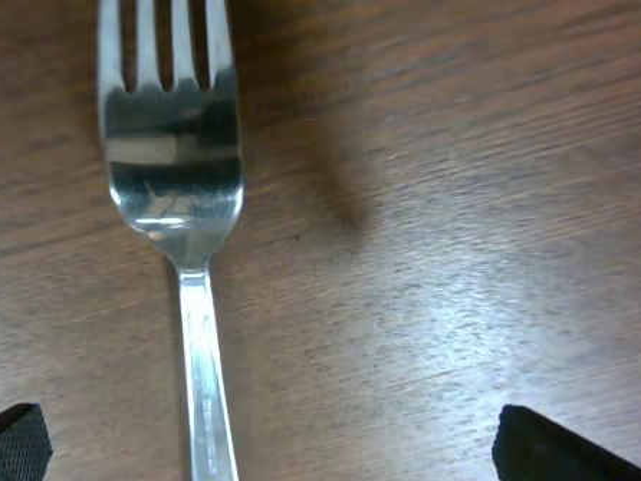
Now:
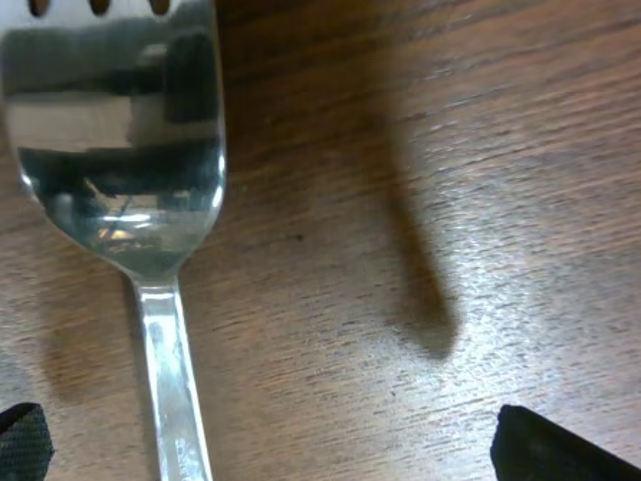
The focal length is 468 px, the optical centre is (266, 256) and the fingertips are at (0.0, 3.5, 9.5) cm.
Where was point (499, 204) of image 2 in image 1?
[445, 212]
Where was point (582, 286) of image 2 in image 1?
[519, 276]
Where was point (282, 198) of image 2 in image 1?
[283, 208]
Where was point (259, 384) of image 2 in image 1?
[268, 356]
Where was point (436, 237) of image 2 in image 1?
[399, 237]
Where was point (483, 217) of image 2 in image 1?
[434, 222]
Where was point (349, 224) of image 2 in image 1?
[334, 227]
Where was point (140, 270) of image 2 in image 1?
[181, 260]
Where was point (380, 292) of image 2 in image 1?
[360, 280]
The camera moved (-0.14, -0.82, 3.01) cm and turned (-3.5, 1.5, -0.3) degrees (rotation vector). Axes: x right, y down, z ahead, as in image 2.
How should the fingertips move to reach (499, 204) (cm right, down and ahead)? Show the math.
Same point in image 1: (445, 212)
Lens distortion: small
Without the rotation = (445, 212) rotated by (3.5, -1.5, 0.3) degrees = (433, 184)
Disparity in x = 433 - 499 = -66 px
Pixels from centre = 433 - 266 = 167 px
Depth = (focal length · move right - pixels from centre · move ahead) / disparity = (468 · (-0.14) - 167 · 3.01) / (-66) = (-65.52 - 502.67) / (-66) = -568.19 / (-66) = 8.6 cm
Right of the camera = (x - centre x) · depth / focal length = (499 - 266) · 8.6 / 468 = 4.3 cm
Down from the camera = (y - centre y) · depth / focal length = (204 - 256) · 8.6 / 468 = -1.0 cm
From the fingertips = (right, down, depth) - fingertips = (4.3, -1.0, 8.6) - (0.0, 3.5, 9.5) = (4.3, -4.5, -0.9) cm
Between the fingers? no
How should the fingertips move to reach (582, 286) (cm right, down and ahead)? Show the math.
Same point in image 1: (519, 276)
Lens distortion: small
Without the rotation = (519, 276) rotated by (3.5, -1.5, 0.3) degrees = (503, 249)
Disparity in x = 503 - 582 = -79 px
Pixels from centre = 503 - 266 = 237 px
Depth = (focal length · move right - pixels from centre · move ahead) / disparity = (468 · (-0.14) - 237 · 3.01) / (-79) = (-65.52 - 713.37) / (-79) = -778.89 / (-79) = 9.9 cm
Right of the camera = (x - centre x) · depth / focal length = (582 - 266) · 9.9 / 468 = 6.7 cm
Down from the camera = (y - centre y) · depth / focal length = (286 - 256) · 9.9 / 468 = 0.6 cm
From the fingertips = (right, down, depth) - fingertips = (6.7, 0.6, 9.9) - (0.0, 3.5, 9.5) = (6.7, -2.9, 0.4) cm
Between the fingers? no
